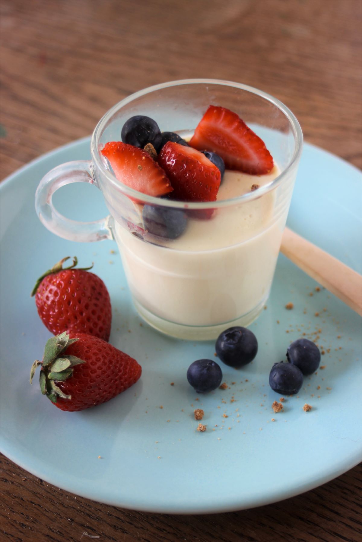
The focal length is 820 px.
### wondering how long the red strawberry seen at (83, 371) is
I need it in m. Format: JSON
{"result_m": 0.039}

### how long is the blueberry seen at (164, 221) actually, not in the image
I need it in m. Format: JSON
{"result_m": 0.016}

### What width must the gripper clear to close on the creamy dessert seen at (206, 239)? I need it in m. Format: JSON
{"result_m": 0.065}

